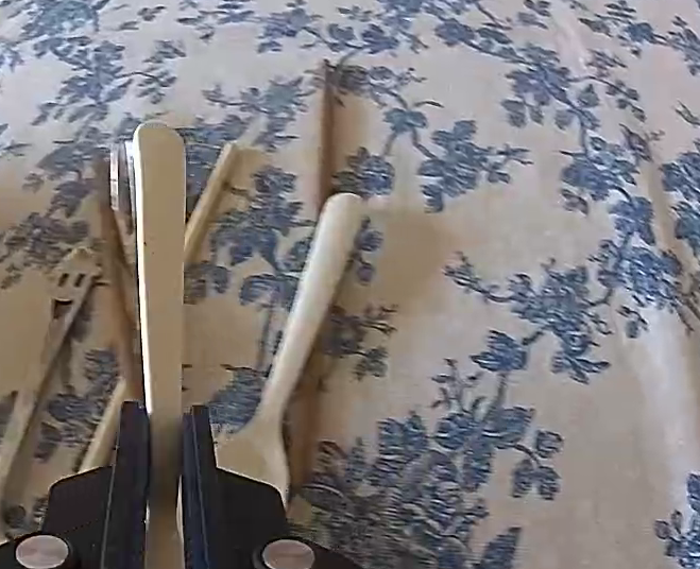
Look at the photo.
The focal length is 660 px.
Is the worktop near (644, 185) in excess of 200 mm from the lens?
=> Yep
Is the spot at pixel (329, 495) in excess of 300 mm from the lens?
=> Nope
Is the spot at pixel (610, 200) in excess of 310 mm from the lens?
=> Nope
